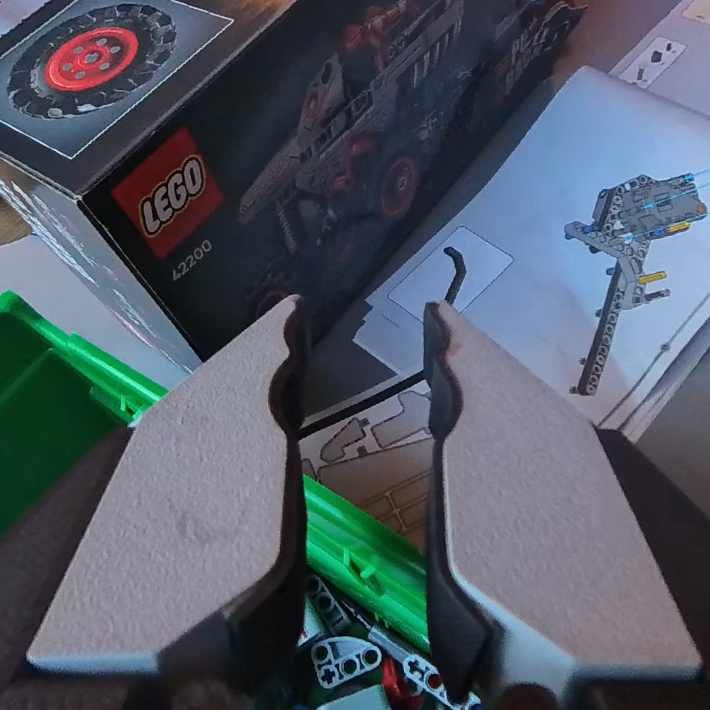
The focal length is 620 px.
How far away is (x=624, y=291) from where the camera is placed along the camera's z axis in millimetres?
268

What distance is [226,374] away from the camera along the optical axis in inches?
4.20

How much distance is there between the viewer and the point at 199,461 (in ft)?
0.291

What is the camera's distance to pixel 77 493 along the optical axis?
8.3cm

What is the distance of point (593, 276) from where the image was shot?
0.278 metres

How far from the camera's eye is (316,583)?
0.233 metres

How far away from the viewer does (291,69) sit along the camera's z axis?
0.203 metres

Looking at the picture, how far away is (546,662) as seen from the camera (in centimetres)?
6.3

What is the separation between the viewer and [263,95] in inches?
7.80
